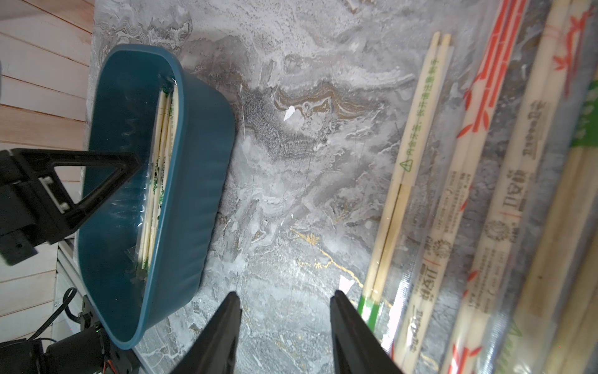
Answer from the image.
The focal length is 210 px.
<question>Determine the vertical component, in the gripper camera image, of the shallow dark teal plastic tray @ (131, 308)'s offset from the gripper's pointing line. Answer in cm. Roughly is fine. Number only. Count down as positive.</question>
<answer>+12</answer>
<question>how much to nudge the hand left or right for the shallow dark teal plastic tray @ (131, 308)
Answer in cm. Roughly is fine. Number only. Use signs: + is left.</question>
<answer>+16</answer>
<question>How far does the hand need to go straight ahead to be even with the shallow dark teal plastic tray @ (131, 308) (cm)? Roughly is fine. Number only.</question>
<answer>8</answer>
